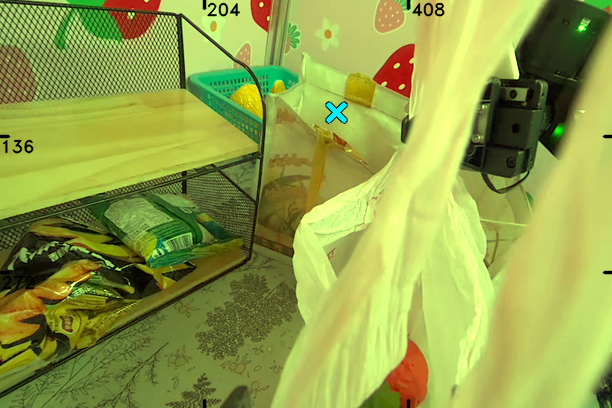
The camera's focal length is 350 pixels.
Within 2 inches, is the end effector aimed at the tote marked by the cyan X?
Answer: Yes
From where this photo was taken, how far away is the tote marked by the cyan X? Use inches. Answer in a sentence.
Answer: The distance from the camera to the tote marked by the cyan X is 19.4 inches.
